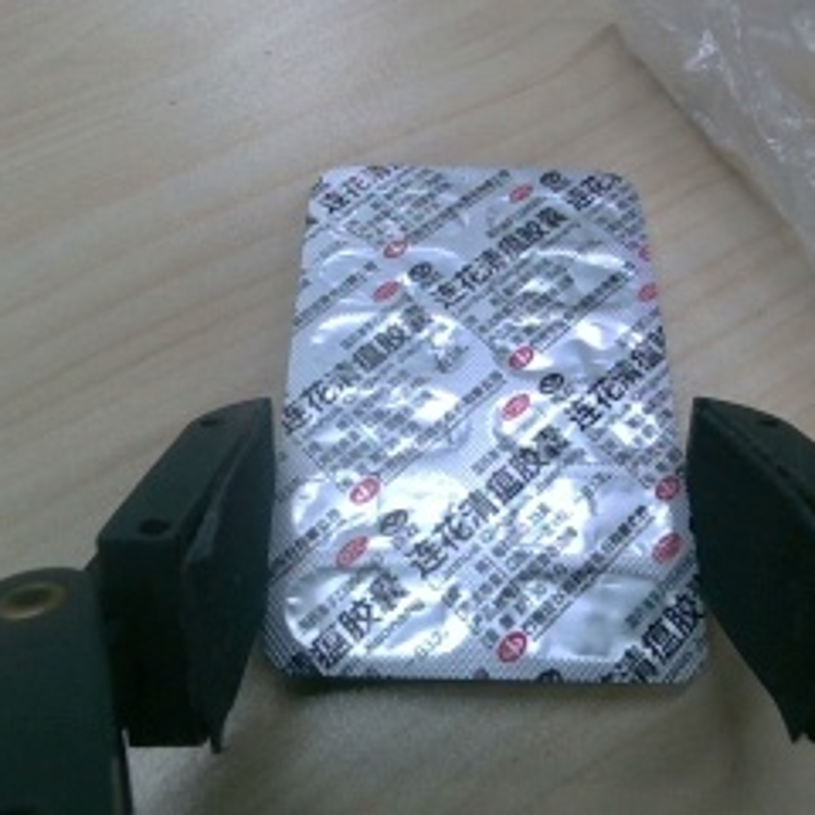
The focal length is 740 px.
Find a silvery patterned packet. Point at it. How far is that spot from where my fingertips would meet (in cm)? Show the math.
Where the fingertips would meet: at (477, 450), depth ≈ 11.2 cm
Silvery patterned packet: at (483, 558), depth ≈ 8.7 cm
Forward = object depth − fingertip depth = 8.7 − 11.2 = -2.5 cm
Right of the fingertips ≈ -0.2 cm
Down from the fingertips ≈ 1.1 cm
Straight-line distance = √(forward² + right² + down²) = √((-2.5)² + (-0.2)² + 1.1²) = 2.7 cm
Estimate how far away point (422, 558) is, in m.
0.09
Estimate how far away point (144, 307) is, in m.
0.13
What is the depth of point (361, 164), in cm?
14.4
